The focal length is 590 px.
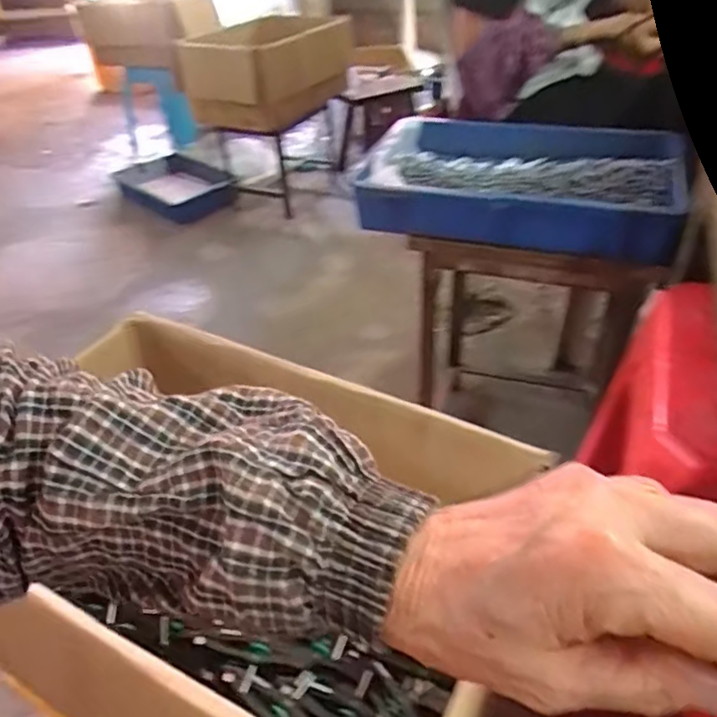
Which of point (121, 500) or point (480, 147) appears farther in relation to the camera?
point (480, 147)

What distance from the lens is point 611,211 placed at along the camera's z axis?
28.48 inches

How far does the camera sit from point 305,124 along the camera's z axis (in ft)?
7.06

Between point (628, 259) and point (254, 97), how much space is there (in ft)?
4.57

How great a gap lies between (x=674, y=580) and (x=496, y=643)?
0.05 meters

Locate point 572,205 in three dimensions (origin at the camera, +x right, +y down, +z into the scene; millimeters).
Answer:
(269, -191, 738)

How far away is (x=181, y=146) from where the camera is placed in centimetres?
263.8

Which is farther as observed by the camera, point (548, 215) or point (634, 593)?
point (548, 215)

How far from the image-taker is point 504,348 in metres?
1.40

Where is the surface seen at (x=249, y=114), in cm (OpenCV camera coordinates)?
(-35.9, -80.1, 193.5)

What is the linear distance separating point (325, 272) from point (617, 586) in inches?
62.49

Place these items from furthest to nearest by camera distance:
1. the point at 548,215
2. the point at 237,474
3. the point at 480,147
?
the point at 480,147
the point at 548,215
the point at 237,474

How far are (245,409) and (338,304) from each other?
146.2 cm

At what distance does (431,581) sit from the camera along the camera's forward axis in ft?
0.59

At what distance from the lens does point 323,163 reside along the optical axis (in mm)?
2383

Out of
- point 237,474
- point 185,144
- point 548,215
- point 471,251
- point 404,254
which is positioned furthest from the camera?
point 185,144

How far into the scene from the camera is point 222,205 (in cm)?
212.7

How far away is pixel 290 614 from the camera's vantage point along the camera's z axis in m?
0.20

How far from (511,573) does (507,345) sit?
1.28 meters

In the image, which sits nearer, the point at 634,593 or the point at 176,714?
the point at 634,593

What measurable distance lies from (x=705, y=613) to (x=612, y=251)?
0.68 metres

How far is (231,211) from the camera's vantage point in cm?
211.9

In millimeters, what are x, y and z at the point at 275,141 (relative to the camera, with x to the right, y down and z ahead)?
(-307, -802, 2176)
